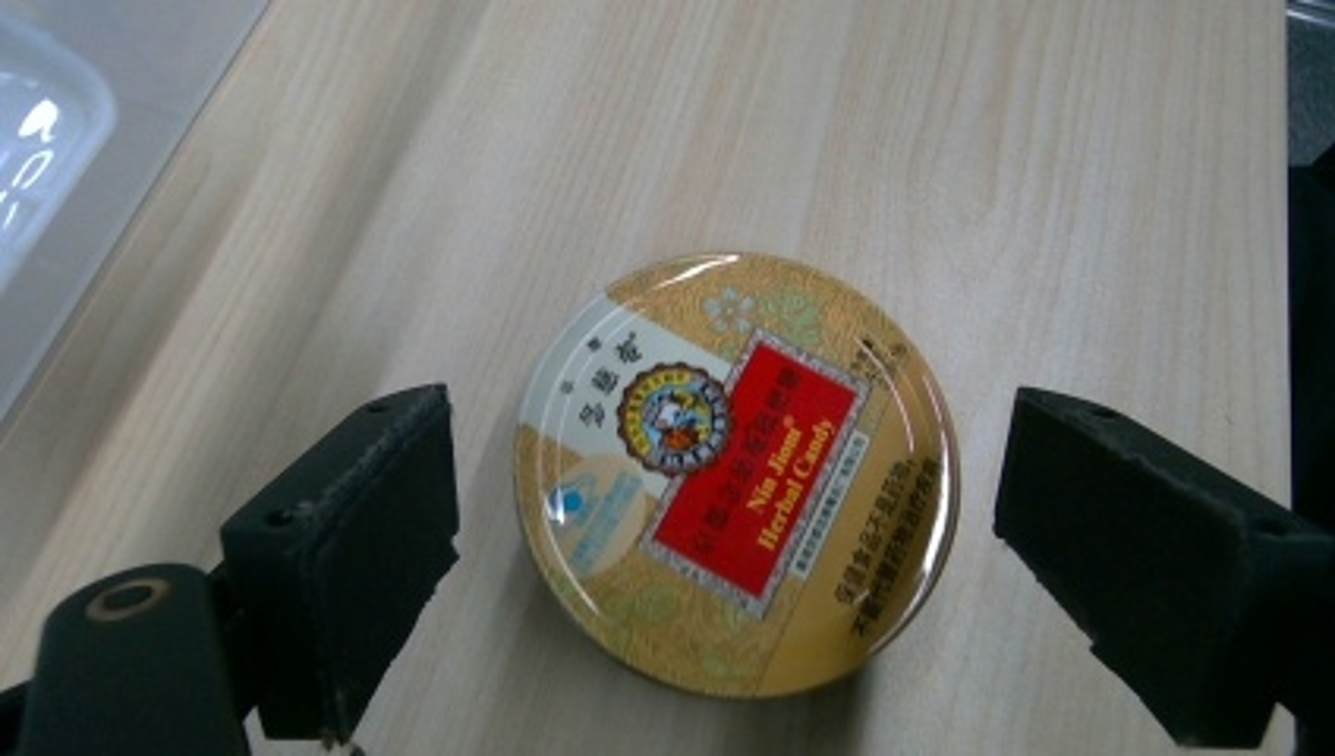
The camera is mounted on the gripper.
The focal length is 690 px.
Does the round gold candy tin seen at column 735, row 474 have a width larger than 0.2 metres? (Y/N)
N

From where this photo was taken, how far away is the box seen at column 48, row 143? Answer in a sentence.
The range from the camera to the box seen at column 48, row 143 is 8.5 centimetres.

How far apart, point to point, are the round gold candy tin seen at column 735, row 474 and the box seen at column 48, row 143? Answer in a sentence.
The actual distance between the round gold candy tin seen at column 735, row 474 and the box seen at column 48, row 143 is close to 10.1 centimetres.

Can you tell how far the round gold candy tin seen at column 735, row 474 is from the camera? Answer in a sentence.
Seen from the camera, the round gold candy tin seen at column 735, row 474 lies at a depth of 10.5 centimetres.

